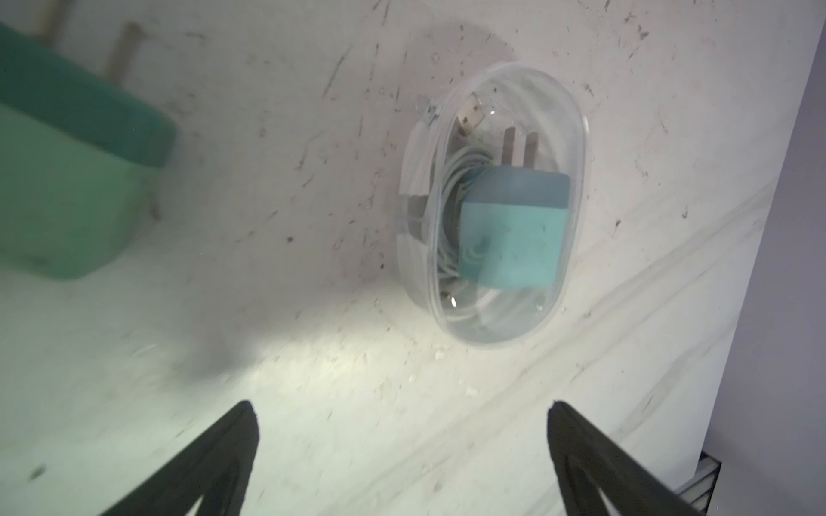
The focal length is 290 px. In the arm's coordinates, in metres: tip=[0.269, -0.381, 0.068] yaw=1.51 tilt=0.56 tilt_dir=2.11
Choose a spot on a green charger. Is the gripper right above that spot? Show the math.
Green charger: pixel (67, 178)
Where the gripper would land: (361, 355)
Error right in the picture ~ -0.077 m
Error up in the picture ~ 0.071 m
Picture right, in the arm's axes = (cos(yaw), sin(yaw)) = (cos(1.51), sin(1.51)) = (0.061, 0.998)
Picture up, in the arm's axes = (-sin(yaw), cos(yaw)) = (-0.998, 0.061)
Move = error right * picture right + error up * picture up = -0.077 * (0.061, 0.998) + 0.071 * (-0.998, 0.061) = (-0.076, -0.073) m
Target = tip + move = (0.269, -0.381) + (-0.076, -0.073) = (0.193, -0.454) m
Distance to move = sqrt((-0.076)**2 + (-0.073)**2) = 0.105 m
Lined up (within 0.02 m)? 0.105 >= 0.02, so no
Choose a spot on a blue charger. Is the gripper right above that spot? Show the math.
Blue charger: pixel (514, 241)
Where the gripper would land: (361, 355)
Error right in the picture ~ 0.051 m
Error up in the picture ~ 0.052 m
Picture right, in the arm's axes = (cos(yaw), sin(yaw)) = (cos(1.51), sin(1.51)) = (0.061, 0.998)
Picture up, in the arm's axes = (-sin(yaw), cos(yaw)) = (-0.998, 0.061)
Move = error right * picture right + error up * picture up = 0.051 * (0.061, 0.998) + 0.052 * (-0.998, 0.061) = (-0.049, 0.054) m
Target = tip + move = (0.269, -0.381) + (-0.049, 0.054) = (0.220, -0.327) m
Distance to move = sqrt((-0.049)**2 + 0.054**2) = 0.073 m
Lined up (within 0.02 m)? 0.073 >= 0.02, so no
